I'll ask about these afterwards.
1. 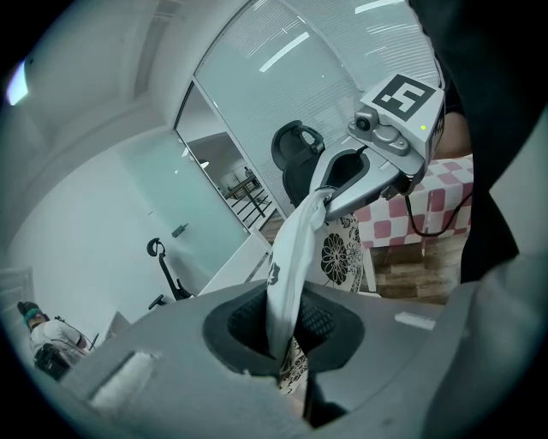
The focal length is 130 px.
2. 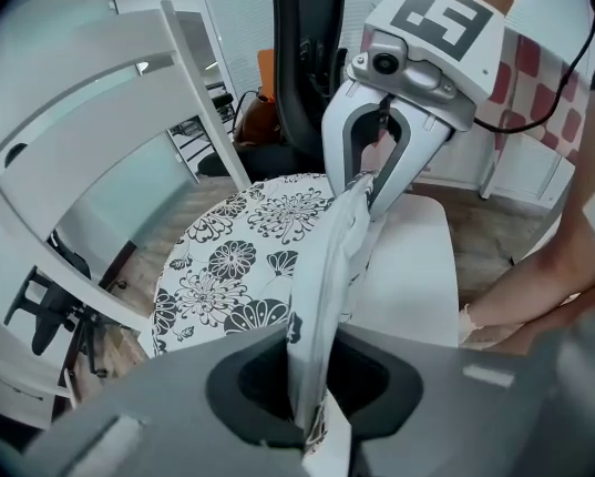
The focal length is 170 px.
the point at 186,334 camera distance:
17 cm
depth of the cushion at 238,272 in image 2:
22 cm
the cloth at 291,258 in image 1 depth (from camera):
9 cm
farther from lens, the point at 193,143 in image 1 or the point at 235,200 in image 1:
The point at 235,200 in image 1
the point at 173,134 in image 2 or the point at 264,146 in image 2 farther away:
The point at 173,134 in image 2
